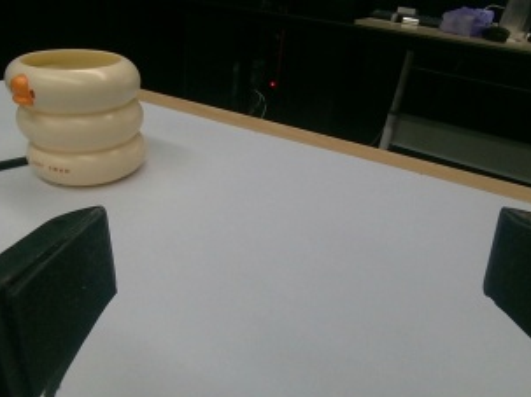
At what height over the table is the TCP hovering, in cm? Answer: I'd estimate 11 cm.
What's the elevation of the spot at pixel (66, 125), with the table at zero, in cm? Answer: Its height is 6 cm.
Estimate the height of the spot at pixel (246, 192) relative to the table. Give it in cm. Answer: It's 0 cm up.
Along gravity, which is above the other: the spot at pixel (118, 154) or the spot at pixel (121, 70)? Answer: It's the spot at pixel (121, 70).
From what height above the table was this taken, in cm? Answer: It's 17 cm up.
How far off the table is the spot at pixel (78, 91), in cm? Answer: It's 8 cm up.
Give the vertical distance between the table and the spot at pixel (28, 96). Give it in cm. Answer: Its height is 8 cm.
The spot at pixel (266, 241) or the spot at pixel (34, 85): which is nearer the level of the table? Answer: The spot at pixel (266, 241) is lower.
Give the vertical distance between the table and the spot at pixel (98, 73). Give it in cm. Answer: It's 9 cm up.
